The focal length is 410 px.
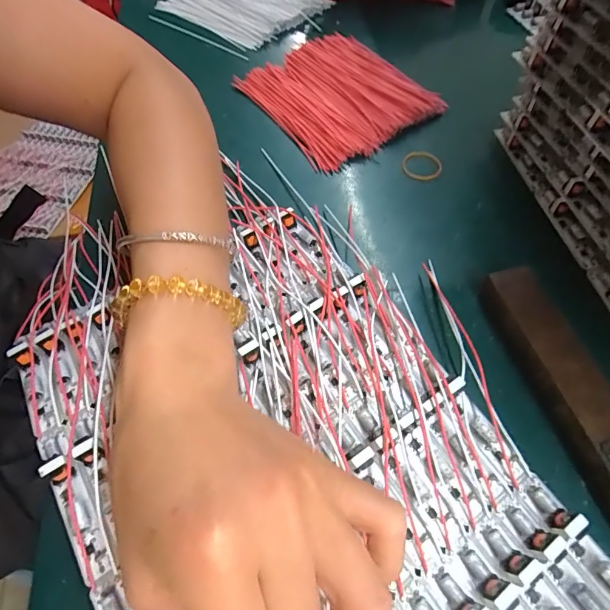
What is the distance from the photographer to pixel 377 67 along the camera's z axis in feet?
1.305

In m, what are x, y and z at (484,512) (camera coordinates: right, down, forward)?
(0.085, 0.098, 0.199)

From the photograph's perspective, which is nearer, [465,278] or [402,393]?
[402,393]

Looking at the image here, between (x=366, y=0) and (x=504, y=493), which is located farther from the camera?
(x=366, y=0)

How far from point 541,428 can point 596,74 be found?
0.222 meters

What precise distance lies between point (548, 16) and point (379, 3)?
0.912 feet

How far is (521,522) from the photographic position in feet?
0.634

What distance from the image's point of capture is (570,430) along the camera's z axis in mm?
217

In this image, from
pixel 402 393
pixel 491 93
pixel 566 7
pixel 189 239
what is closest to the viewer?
pixel 189 239

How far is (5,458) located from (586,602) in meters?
0.379

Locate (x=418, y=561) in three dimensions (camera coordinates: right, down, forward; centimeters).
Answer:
(5.1, 11.6, 18.8)

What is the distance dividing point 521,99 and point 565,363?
0.228 meters

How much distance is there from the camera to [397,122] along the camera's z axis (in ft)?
1.158

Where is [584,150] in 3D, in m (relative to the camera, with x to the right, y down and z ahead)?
(0.186, -0.104, 0.280)

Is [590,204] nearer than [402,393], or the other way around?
[402,393]

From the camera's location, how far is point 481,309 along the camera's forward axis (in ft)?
0.857

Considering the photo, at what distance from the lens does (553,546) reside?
0.594 feet

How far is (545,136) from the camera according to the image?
1.034ft

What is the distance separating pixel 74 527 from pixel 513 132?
395 mm

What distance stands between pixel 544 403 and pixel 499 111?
0.861ft

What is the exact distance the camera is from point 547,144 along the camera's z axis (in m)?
0.316

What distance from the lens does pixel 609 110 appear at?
25.1 cm

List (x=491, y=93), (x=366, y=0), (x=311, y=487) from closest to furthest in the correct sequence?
1. (x=311, y=487)
2. (x=491, y=93)
3. (x=366, y=0)
